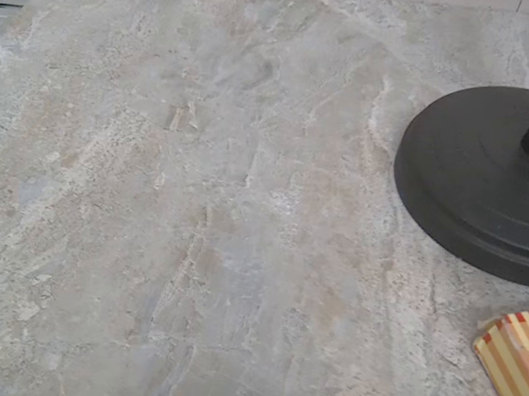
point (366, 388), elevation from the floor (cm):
0.0
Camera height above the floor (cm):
17.3
